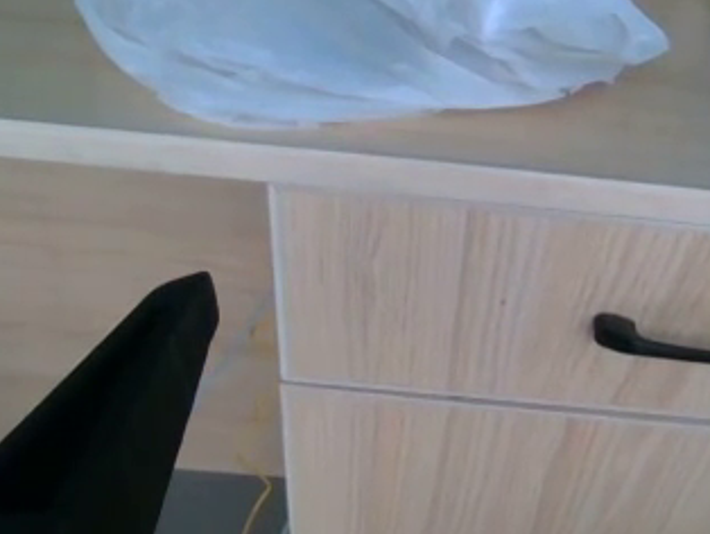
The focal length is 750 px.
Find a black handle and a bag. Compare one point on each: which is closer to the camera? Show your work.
Black handle: pixel (699, 356), depth: about 35.9 cm
Bag: pixel (353, 7), depth: about 28.4 cm
Comparison: 28.4 < 35.9
Answer: bag
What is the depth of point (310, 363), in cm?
38.9
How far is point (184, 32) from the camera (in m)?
0.293
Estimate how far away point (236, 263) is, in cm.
96.5
